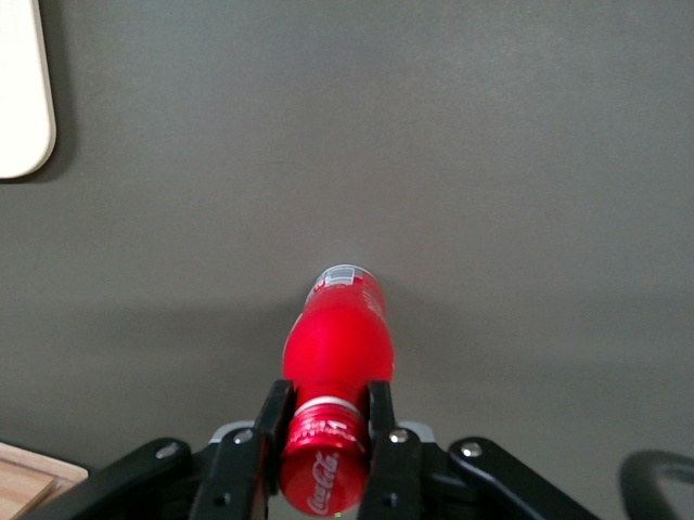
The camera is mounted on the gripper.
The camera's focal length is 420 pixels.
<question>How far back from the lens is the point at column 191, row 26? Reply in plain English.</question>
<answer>The photo places the point at column 191, row 26 at a depth of 26.8 centimeters.</answer>
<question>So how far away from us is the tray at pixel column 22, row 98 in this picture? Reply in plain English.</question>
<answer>The distance from the camera to the tray at pixel column 22, row 98 comes out to 26.9 centimeters.</answer>
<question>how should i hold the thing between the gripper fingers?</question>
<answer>grip it firmly around the neck and keep it upright</answer>
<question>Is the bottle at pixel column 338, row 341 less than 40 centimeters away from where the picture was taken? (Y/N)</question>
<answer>Y</answer>
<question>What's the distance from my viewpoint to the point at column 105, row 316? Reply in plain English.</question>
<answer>The distance between the lens and the point at column 105, row 316 is 30.1 centimeters.</answer>
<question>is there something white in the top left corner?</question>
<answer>yes, with a rounded corner</answer>
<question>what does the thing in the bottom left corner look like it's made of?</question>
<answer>it looks like it's made of light wood.</answer>
